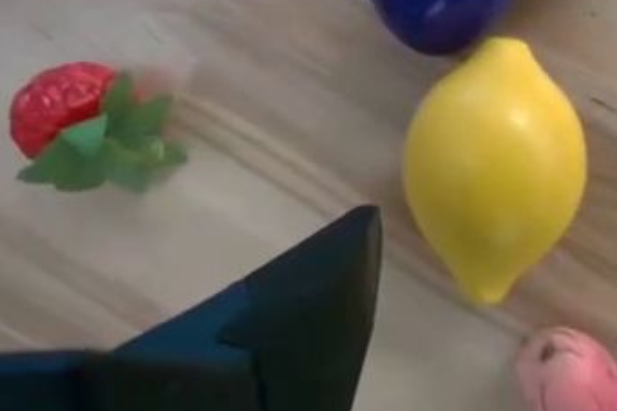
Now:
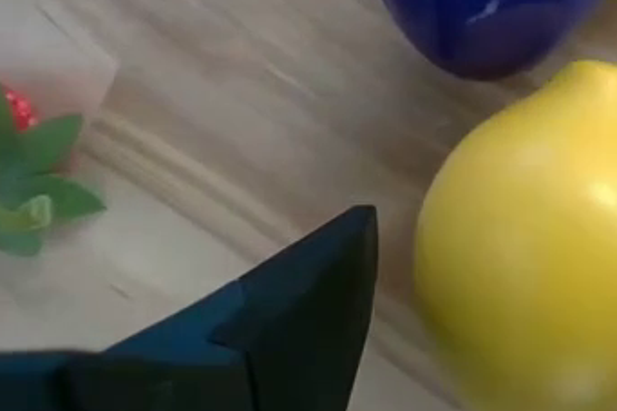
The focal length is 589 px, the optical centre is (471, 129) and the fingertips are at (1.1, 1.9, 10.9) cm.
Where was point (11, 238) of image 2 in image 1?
[130, 177]
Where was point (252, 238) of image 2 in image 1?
[290, 177]
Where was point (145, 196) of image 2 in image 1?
[215, 151]
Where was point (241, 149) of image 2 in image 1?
[280, 114]
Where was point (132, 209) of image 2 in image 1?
[206, 160]
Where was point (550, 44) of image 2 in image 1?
[480, 29]
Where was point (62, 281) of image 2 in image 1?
[159, 213]
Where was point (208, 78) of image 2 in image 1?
[259, 67]
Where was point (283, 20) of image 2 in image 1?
[307, 25]
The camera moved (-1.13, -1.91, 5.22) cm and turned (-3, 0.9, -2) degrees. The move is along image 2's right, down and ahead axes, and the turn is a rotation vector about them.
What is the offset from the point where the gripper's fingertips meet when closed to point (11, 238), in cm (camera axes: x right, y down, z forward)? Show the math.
In image 1: (130, 177)
Lens distortion: small
With the camera's turn undone = (130, 177) rotated by (3, -0.9, 2) degrees = (117, 134)
Disparity in x = 117 - 11 = 106 px
Pixels from centre = 117 - 471 = -354 px
Depth = (focal length * move right - pixels from centre * move ahead) / disparity = (589 * (-1.13) - (-354) * 5.22) / 106 = (-665.57 - (-1847.88)) / 106 = 1182.31 / 106 = 11.2 cm
Right of the camera = (x - centre x) * depth / focal length = (11 - 471) * 11.2 / 589 = -8.7 cm
Down from the camera = (y - centre y) * depth / focal length = (238 - 129) * 11.2 / 589 = 2.1 cm
Offset = (right, down, depth) - fingertips = (-8.7, 2.1, 11.2) - (1.1, 1.9, 10.9) = (-9.8, 0.2, 0.3) cm
Would closing now pinch that exact spot? no
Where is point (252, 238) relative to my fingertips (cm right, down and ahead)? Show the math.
In image 1: (290, 177)
Lens distortion: small
With the camera's turn undone = (290, 177) rotated by (3, -0.9, 2) degrees = (279, 140)
Disparity in y = 140 - 238 = -98 px
Pixels from centre = 140 - 129 = 11 px
Depth = (focal length * move down - pixels from centre * move ahead) / disparity = (589 * (-1.91) - 11 * 5.22) / (-98) = (-1124.99 - 57.42) / (-98) = -1182.41 / (-98) = 12.1 cm
Right of the camera = (x - centre x) * depth / focal length = (252 - 471) * 12.1 / 589 = -4.5 cm
Down from the camera = (y - centre y) * depth / focal length = (238 - 129) * 12.1 / 589 = 2.2 cm
Offset = (right, down, depth) - fingertips = (-4.5, 2.2, 12.1) - (1.1, 1.9, 10.9) = (-5.6, 0.3, 1.2) cm
Would closing now pinch that exact spot? no
